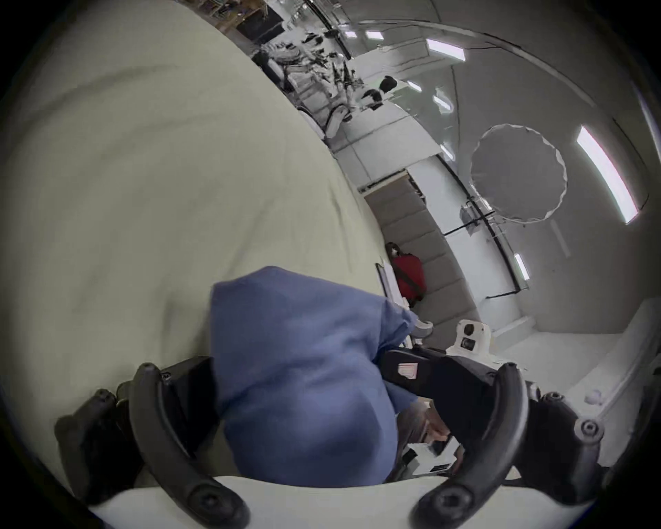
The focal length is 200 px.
Note to self: check how much farther the spot at 399,245 is from the camera than the spot at 477,326. Use centimetres.
Answer:
roughly 88.7 cm
Of the spot at 358,150 and the spot at 395,373, which sits deeper in the scene?
Answer:
the spot at 358,150
How far is the spot at 465,312 from where the picture was taken, in centimetres?
Answer:
roughly 79.6 cm
Estimate the camera's range to the spot at 190,298. Use centimetres.
Answer:
roughly 8.1 cm
What's the z-distance of the spot at 348,102 from the camera, in centimetres?
Answer:
roughly 174.1 cm
